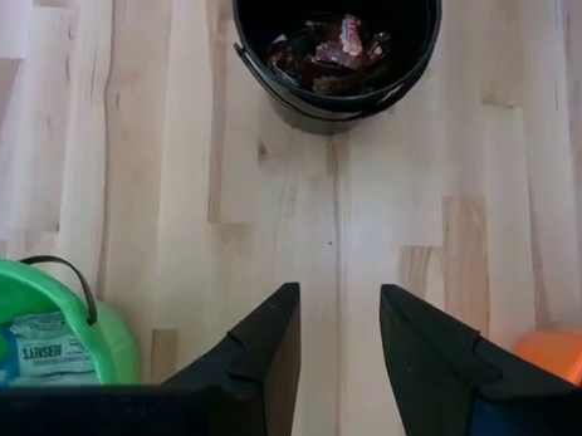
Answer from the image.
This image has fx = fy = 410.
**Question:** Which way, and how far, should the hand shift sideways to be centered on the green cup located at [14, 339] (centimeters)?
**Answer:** The side-to-side move that centers the gripper on the green cup located at [14, 339] is 24.0 centimeters to the left.

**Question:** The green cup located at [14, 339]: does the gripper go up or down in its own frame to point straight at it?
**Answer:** To aim directly at the green cup located at [14, 339], the end effector must shift, in its own frame, down.

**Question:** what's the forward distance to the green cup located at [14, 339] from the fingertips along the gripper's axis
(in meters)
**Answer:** For the fingertips to be even with the green cup located at [14, 339], the arm must advance 0.171 meters.

